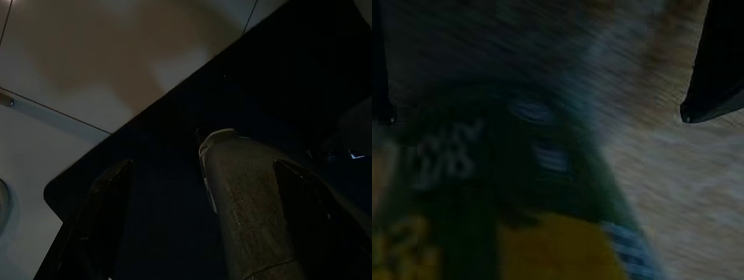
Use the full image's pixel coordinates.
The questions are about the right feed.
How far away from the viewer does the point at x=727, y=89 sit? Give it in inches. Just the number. 3.9
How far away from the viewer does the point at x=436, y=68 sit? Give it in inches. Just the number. 5.1
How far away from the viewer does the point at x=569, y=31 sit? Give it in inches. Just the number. 5.2
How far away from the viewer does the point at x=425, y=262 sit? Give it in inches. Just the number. 3.1
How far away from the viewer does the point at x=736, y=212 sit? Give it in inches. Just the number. 7.7
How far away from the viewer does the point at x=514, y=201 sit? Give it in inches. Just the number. 3.5
